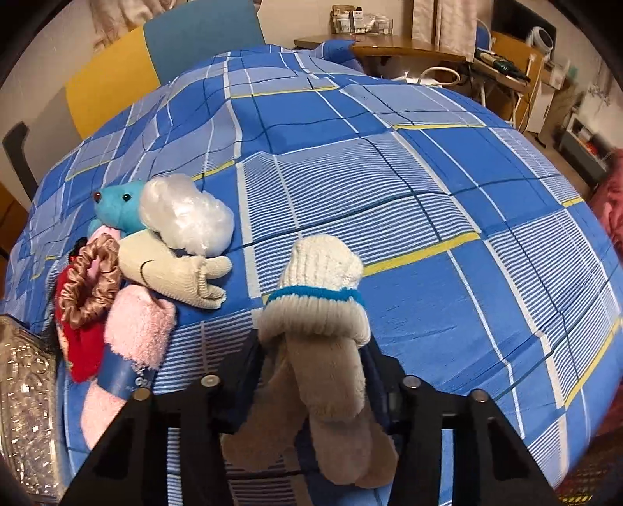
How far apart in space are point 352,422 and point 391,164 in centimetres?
20.2

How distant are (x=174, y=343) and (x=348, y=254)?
5.09 inches

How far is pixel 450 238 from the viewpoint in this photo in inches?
5.94

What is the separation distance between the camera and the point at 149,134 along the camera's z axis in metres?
0.342

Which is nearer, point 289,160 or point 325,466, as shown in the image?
point 325,466

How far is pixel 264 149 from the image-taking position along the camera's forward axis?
228 millimetres

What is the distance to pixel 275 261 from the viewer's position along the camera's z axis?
0.162 m

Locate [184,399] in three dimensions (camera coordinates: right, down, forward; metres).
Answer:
(-0.042, 0.043, 0.064)

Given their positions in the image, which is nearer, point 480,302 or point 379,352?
point 379,352

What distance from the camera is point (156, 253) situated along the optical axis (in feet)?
0.447

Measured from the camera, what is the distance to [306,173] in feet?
0.653

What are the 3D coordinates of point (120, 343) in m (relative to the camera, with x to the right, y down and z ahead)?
(-0.116, 0.043, 0.108)

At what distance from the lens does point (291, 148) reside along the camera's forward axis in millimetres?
221

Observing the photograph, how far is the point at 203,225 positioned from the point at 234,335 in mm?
72

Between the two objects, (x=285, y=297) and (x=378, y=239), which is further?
(x=378, y=239)

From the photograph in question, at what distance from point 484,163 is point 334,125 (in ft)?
0.577

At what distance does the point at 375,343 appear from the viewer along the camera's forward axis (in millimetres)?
99
